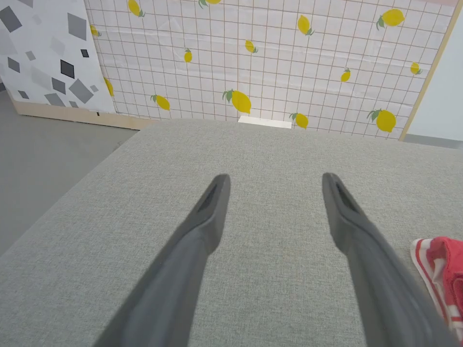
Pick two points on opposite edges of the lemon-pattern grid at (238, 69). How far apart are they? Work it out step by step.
Actual size ≈ 127.5 cm
Edge pixels: (102, 69), (429, 69)
Apparent size = 429 − 102 = 327 px
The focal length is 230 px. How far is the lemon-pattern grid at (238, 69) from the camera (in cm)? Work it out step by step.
Distance from the camera = focal length × actual size ÷ apparent size = 230 × 127.5 ÷ 327 = 89.7 cm
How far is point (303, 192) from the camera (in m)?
0.307
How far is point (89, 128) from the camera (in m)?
1.123
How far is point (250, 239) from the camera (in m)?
0.246
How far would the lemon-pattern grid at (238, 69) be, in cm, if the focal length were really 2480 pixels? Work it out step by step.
Distance from the camera = focal length × actual size ÷ apparent size = 2480 × 127.5 ÷ 327 = 967.0 cm
